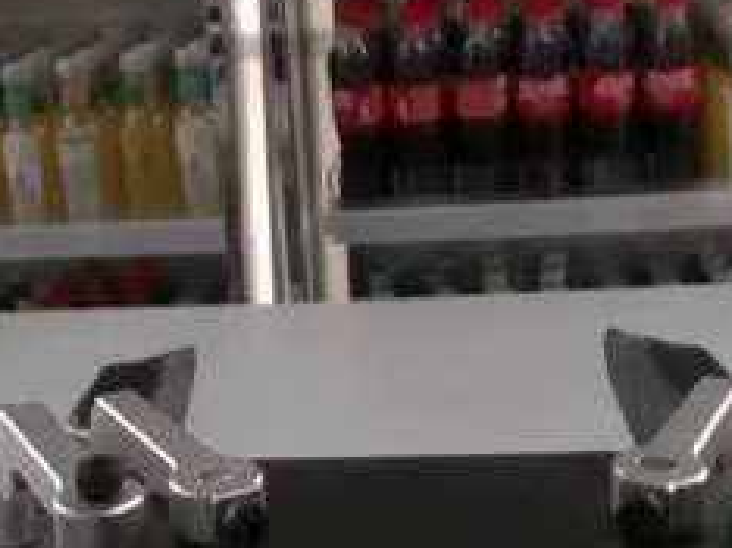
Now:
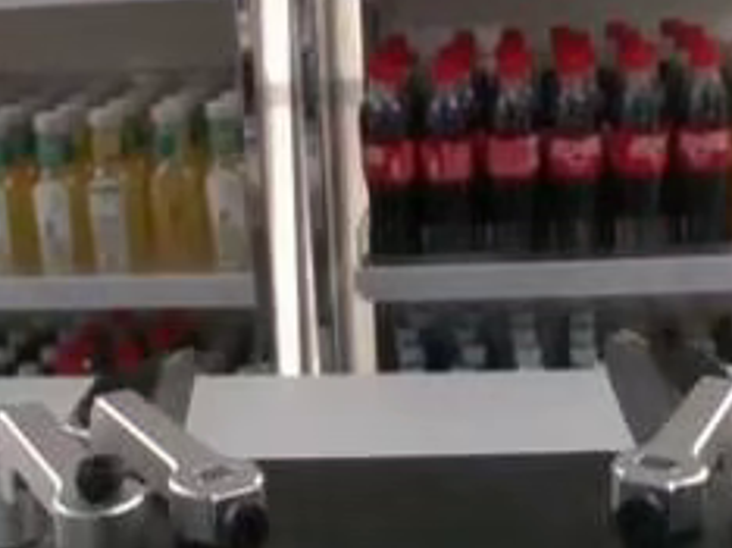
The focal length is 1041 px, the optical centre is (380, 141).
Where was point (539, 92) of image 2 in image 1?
[507, 34]
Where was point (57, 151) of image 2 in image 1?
[26, 102]
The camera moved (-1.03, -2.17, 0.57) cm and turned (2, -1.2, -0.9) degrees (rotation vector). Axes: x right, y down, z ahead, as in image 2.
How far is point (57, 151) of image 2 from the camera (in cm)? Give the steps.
Match in image 1: (26, 102)
Lens distortion: small
Corrected for the turn = (26, 102) rotated by (-2, 1.2, 0.9) degrees = (51, 133)
Disparity in y = 133 - 151 = -18 px
Pixels from centre = 133 - 141 = -8 px
Depth = (focal length * move down - pixels from centre * move ahead) / disparity = (1041 * (-2.17) - (-8) * 0.57) / (-18) = (-2258.97 - (-4.56)) / (-18) = -2254.41 / (-18) = 125.2 cm
